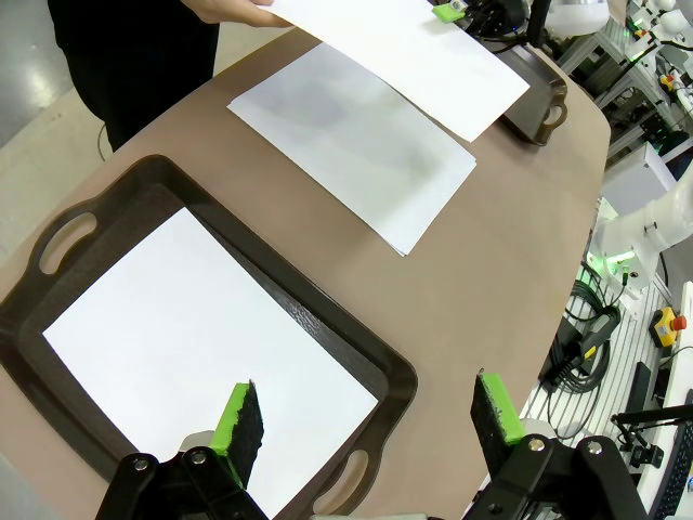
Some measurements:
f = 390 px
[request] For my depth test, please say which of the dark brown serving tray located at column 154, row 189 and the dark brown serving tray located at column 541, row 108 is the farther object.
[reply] The dark brown serving tray located at column 541, row 108
